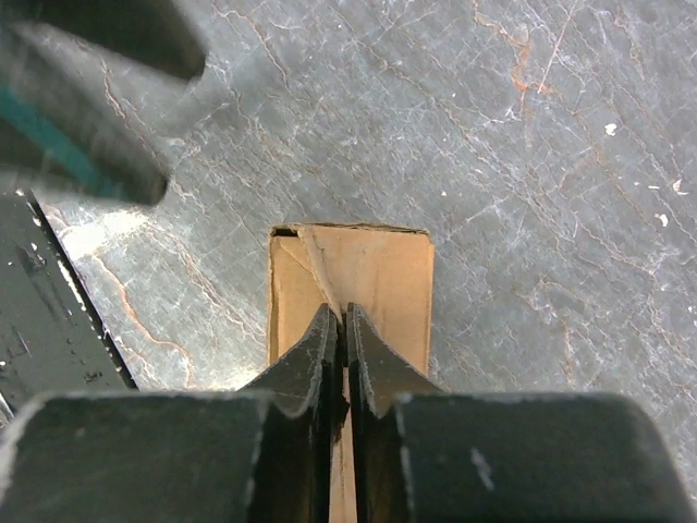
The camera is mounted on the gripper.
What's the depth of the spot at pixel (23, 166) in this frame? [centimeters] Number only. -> 8
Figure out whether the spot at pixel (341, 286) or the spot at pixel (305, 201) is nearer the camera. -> spot at pixel (341, 286)
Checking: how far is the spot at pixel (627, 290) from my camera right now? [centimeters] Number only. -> 28
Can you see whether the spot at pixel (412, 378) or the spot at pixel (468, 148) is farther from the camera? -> spot at pixel (468, 148)
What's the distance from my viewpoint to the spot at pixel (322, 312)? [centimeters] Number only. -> 14
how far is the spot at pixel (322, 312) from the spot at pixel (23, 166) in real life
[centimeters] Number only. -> 9
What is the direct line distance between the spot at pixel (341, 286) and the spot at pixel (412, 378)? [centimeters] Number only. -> 7
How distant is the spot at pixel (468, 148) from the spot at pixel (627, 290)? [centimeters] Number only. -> 14
